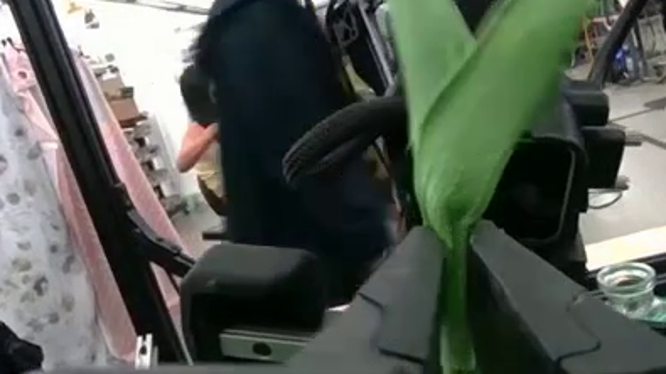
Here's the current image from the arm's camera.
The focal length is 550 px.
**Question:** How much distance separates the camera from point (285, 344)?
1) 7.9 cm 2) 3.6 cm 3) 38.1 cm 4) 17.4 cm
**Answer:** 4

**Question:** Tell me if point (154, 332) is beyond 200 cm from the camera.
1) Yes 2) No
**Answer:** 2

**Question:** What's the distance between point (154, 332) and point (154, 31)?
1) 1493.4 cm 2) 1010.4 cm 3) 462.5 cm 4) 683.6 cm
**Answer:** 3

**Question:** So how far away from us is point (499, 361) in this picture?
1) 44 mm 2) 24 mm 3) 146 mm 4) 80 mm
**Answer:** 4

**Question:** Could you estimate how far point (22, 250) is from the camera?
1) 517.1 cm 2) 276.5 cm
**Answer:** 2

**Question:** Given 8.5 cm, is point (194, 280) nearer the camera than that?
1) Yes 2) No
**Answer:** 2

